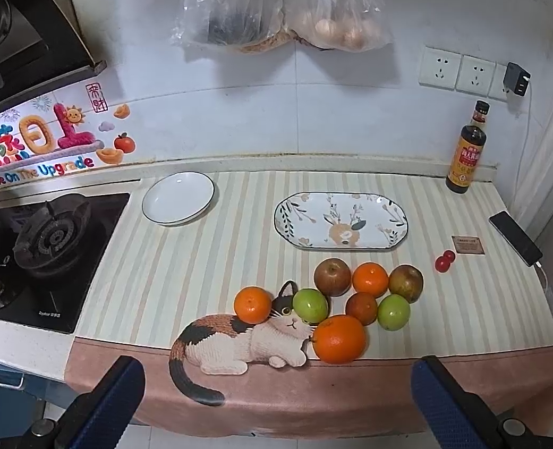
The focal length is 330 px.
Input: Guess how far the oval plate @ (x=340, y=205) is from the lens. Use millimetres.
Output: I'd say 710 millimetres.
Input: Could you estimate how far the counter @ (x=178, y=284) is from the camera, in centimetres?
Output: Somewhere near 60.4 centimetres.
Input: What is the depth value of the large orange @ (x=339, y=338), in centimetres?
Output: About 45.0 centimetres.
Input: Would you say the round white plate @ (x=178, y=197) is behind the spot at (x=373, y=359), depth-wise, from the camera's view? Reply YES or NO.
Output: YES
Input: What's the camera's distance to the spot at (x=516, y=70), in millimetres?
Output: Maybe 502 millimetres.
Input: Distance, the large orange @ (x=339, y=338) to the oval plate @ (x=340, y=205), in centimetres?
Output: They're about 33.6 centimetres apart.
